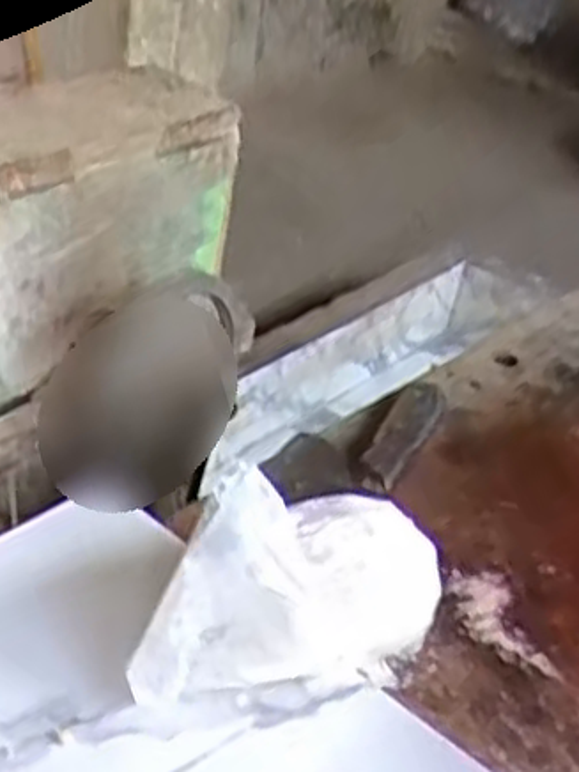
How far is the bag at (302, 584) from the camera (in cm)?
53.9
